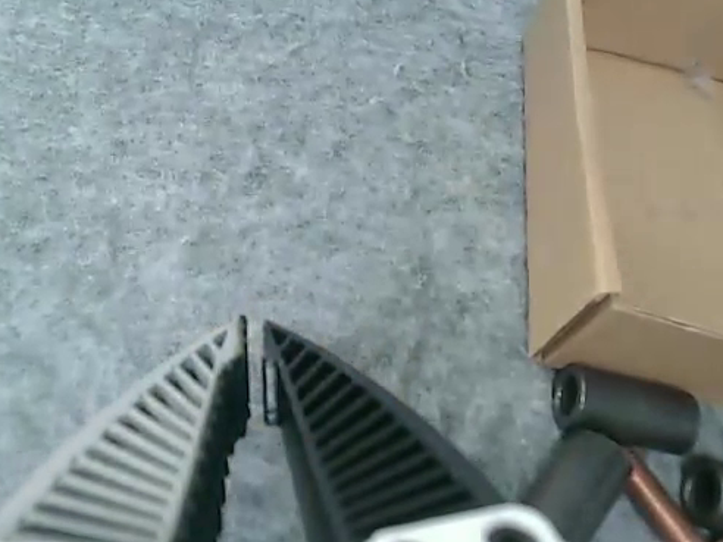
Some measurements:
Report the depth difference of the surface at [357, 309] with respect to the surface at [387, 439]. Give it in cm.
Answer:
8 cm
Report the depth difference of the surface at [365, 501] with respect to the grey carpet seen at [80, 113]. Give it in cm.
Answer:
-11 cm
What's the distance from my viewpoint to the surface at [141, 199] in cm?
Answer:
18 cm
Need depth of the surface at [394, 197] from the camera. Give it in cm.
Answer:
20 cm
